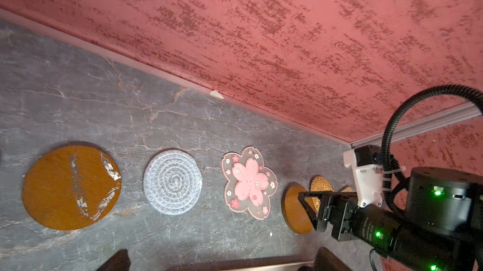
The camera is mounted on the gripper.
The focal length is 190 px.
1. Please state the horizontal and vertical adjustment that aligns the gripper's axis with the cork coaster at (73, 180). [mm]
Left by 204 millimeters, down by 66 millimeters.
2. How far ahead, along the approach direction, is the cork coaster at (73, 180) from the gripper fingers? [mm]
156 millimeters.
